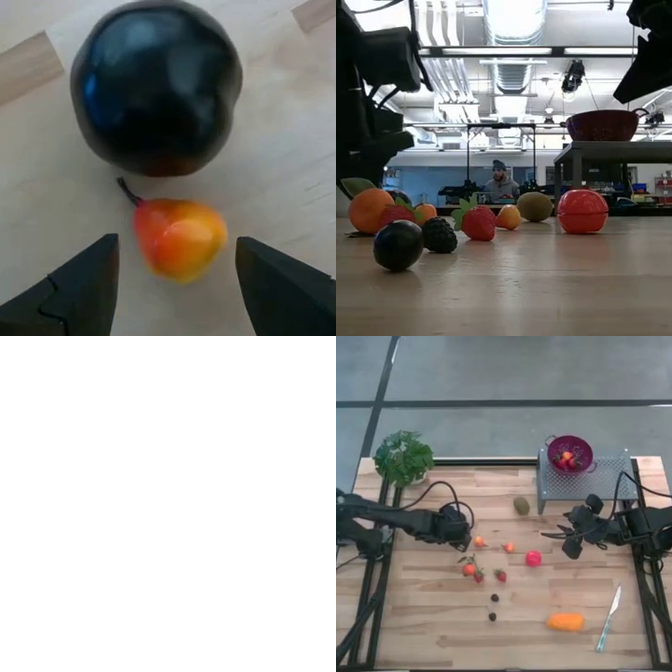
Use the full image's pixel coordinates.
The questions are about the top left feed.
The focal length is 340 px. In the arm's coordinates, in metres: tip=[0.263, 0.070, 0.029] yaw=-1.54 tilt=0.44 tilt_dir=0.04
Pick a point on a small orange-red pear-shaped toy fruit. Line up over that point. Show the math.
Small orange-red pear-shaped toy fruit: at (178, 236)
Going straight down, the gripper lands at: (178, 248)
Offset right in the image ≈ 0.000 m
Offset up in the image ≈ 0.004 m
Image right, in the arm's axes = (cos(yaw), sin(yaw)) = (cos(-1.54), sin(-1.54)) = (0.031, -1.000)
Image up, in the arm's axes = (-sin(yaw), cos(yaw)) = (1.000, 0.031)
Move = offset right × image right + offset up × image up = 0.000 × (0.031, -1.000) + 0.004 × (1.000, 0.031) = (0.004, 0.000) m
New position = tip + move = (0.263, 0.070) + (0.004, 0.000) = (0.267, 0.070) m
Length of the move = √(0.004² + 0.000²) = 0.004 m
Lined up to begin with (within 0.02 m)? 0.004 < 0.02, so yes
